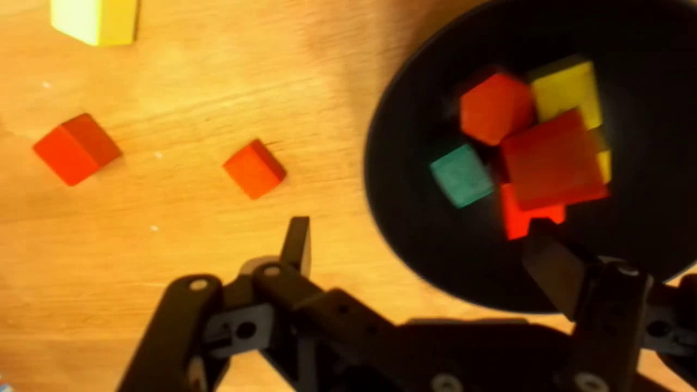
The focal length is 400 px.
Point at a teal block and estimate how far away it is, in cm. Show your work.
Pixel: (461, 175)
Edges: (448, 152), (476, 200)
Span in pixels = sqrt((476 - 448)^2 + (200 - 152)^2) = 56 px
Actual span: about 3.3 cm
Depth = focal length * actual span / span in pixels = 400 * 3.3 / 56 = 23.6 cm
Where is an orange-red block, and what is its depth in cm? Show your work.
Pixel: (495, 108)
Edges: (479, 83), (512, 134)
Span in pixels = sqrt((512 - 479)^2 + (134 - 83)^2) = 61 px
Actual span: about 3.3 cm
Depth = focal length * actual span / span in pixels = 400 * 3.3 / 61 = 21.6 cm
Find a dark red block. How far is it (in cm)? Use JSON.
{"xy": [552, 160], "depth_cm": 19.1}
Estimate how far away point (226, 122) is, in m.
0.276
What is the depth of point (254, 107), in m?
0.266
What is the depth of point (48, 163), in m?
0.286
